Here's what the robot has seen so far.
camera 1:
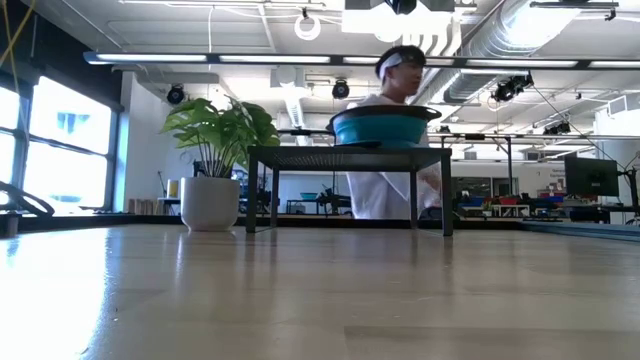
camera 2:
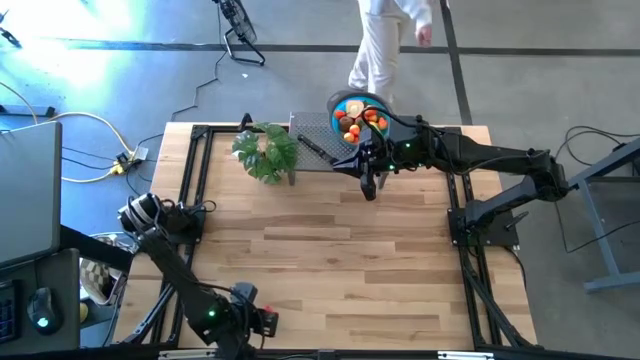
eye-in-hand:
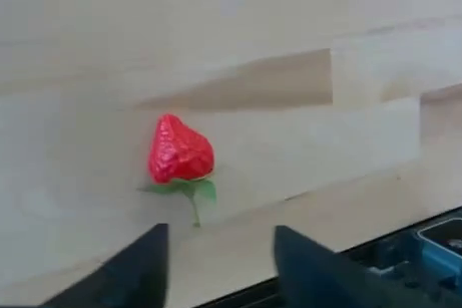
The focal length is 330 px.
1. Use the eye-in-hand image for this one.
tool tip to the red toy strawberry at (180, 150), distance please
Something like 5.5 cm.
